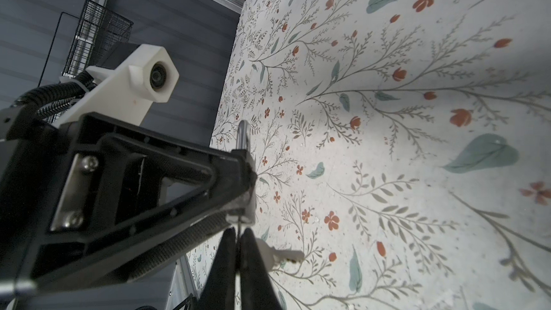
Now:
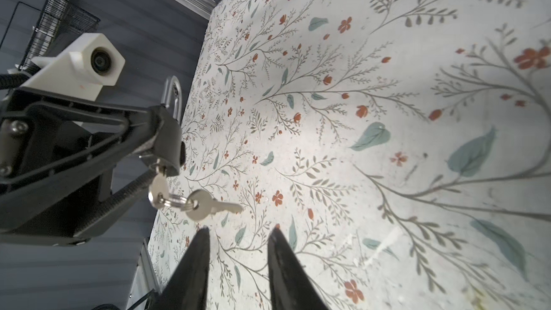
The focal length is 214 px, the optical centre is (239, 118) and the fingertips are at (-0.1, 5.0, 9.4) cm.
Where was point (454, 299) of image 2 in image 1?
out of view
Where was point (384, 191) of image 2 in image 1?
[511, 238]
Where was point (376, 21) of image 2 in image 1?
out of view
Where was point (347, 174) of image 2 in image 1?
[440, 205]
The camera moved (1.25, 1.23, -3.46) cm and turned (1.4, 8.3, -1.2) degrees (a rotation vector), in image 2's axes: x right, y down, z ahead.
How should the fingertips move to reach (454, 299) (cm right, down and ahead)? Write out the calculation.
In image 1: out of view, so can't triangulate
Depth by eye ≈ 12.3 cm
Right of the camera ≈ 12.4 cm
Down from the camera ≈ 9.7 cm
From the fingertips = (right, down, depth) - fingertips = (12.4, 9.7, 12.3) - (-0.1, 5.0, 9.4) = (12.5, 4.7, 2.9) cm
Would the fingertips close on that exact spot? no
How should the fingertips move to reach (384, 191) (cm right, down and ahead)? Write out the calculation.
In image 1: (511, 238)
Lens distortion: small
With the camera's turn undone = (511, 238) rotated by (-1.4, -8.3, 1.2) degrees = (443, 231)
Parallax in x = 443 - 384 = 59 px
Pixels from centre = 443 - 239 = 204 px
Depth = (focal length · move right - pixels from centre · move ahead) / parallax = (214 · 1.25 - 204 · (-3.46)) / 59 = (267.5 - (-705.84)) / 59 = 973.34 / 59 = 16.5 cm
Right of the camera ≈ 11.2 cm
Down from the camera ≈ 5.3 cm
From the fingertips = (right, down, depth) - fingertips = (11.2, 5.3, 16.5) - (-0.1, 5.0, 9.4) = (11.3, 0.3, 7.1) cm
Would the fingertips close on that exact spot? no
